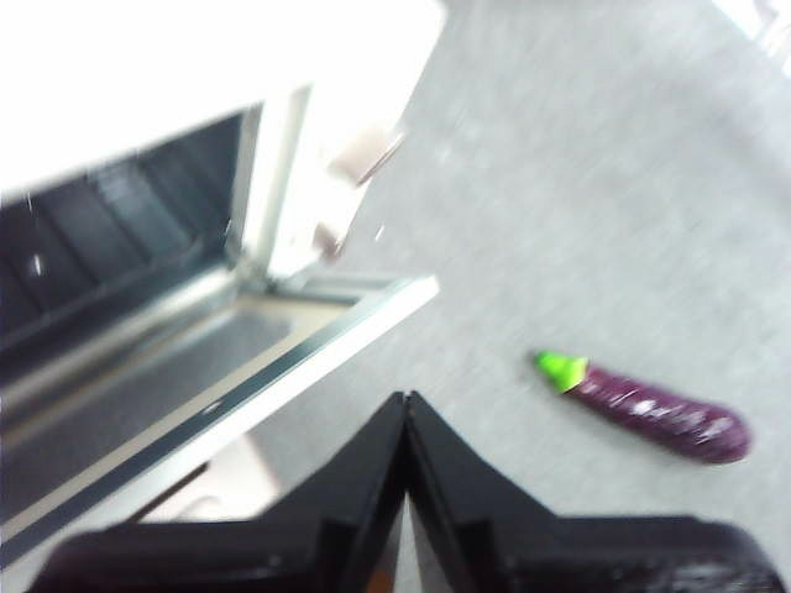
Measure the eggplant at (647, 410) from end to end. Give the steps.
Real size ≈ 16.1 cm
Opposite edges: (547, 376), (749, 446)
Size in pixels = √((749 − 547)² + (446 − 376)²) = 214 px
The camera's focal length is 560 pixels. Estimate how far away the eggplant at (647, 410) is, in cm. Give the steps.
Distance = focal length × real size ÷ size in pixels = 560 × 16.1 ÷ 214 = 42.1 cm
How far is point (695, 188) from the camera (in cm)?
56.3
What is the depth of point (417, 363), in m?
0.38
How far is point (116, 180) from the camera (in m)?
0.32
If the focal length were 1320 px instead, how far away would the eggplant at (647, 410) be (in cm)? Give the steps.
Distance = focal length × real size ÷ size in pixels = 1320 × 16.1 ÷ 214 = 99.3 cm
